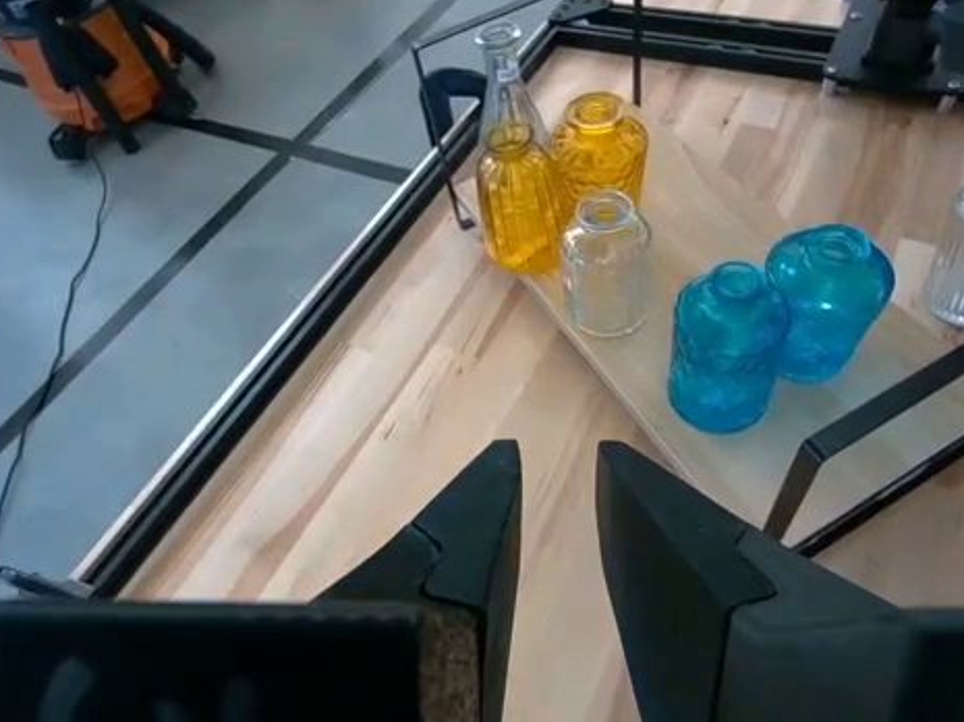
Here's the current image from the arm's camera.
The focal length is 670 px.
How far across, left or right, is the blue vase at column 828, row 268 from the jaws? Answer: right by 16.8 cm
How far across, left or right, is the amber vase at column 598, row 140 from the jaws? Answer: right by 5.5 cm
Along the gripper's forward direction, how far do the fingertips have left to the blue vase at column 828, row 268? Answer: 26.7 cm
How far must the jaws travel forward to reach the level of the yellow vase at column 521, row 185? Answer: 38.4 cm
how far is the amber vase at column 598, row 140 in front of gripper along the direction its pointing Answer: 39.9 cm
